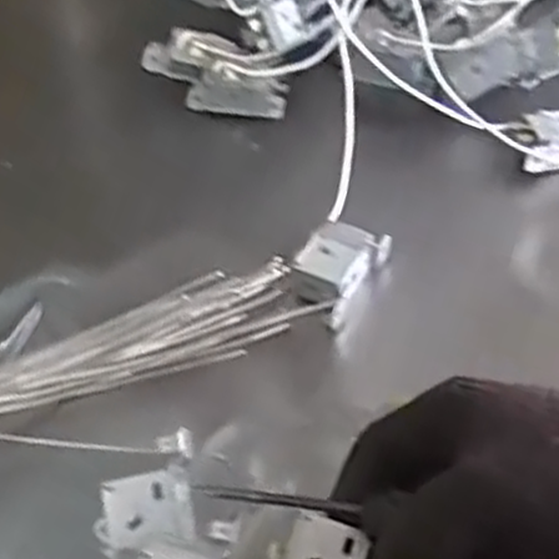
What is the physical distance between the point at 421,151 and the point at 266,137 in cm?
11.2

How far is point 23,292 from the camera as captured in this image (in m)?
0.54

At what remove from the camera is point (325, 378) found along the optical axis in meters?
0.52

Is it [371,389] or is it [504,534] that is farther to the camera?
[371,389]

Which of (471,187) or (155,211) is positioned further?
(155,211)

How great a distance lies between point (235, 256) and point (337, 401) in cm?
12.7

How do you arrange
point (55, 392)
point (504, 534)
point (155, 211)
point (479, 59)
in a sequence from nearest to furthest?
point (504, 534), point (55, 392), point (479, 59), point (155, 211)

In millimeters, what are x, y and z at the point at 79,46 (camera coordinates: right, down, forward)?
(-222, -258, 1024)

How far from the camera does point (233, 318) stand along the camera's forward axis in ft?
1.65

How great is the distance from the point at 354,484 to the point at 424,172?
28.7 cm

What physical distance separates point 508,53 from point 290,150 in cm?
16.3

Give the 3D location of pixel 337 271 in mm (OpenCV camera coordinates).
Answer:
(32, -4, 506)

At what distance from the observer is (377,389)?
520mm

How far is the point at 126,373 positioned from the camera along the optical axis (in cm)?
49.0

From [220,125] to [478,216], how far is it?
0.668 feet

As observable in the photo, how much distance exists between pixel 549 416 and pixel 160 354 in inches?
8.93

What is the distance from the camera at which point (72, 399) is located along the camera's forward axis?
48.4 cm

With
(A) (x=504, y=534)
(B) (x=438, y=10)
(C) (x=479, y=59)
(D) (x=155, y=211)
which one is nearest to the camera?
(A) (x=504, y=534)

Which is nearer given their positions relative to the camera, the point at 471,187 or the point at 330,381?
the point at 330,381

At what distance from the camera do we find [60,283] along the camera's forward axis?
1.785 ft

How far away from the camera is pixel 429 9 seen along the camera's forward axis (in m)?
0.67

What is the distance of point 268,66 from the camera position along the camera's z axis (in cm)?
64.1

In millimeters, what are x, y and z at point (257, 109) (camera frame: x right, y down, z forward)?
(-15, -121, 652)
